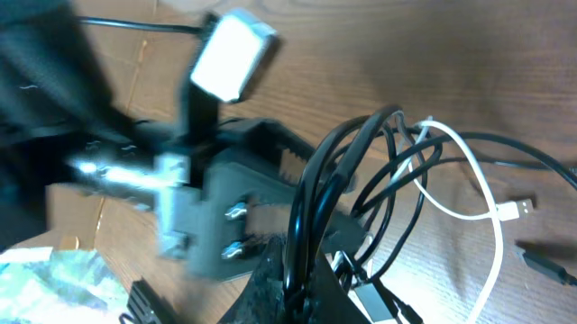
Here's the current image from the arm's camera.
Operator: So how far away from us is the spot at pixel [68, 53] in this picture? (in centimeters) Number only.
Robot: 13.7
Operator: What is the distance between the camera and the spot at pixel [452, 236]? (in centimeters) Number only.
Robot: 28.8
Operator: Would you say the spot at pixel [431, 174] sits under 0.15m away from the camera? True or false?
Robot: false
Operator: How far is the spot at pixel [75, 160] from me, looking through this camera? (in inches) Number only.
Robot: 6.8
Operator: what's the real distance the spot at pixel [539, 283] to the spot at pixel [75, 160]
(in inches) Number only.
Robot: 14.1
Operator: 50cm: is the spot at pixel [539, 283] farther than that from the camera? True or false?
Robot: false
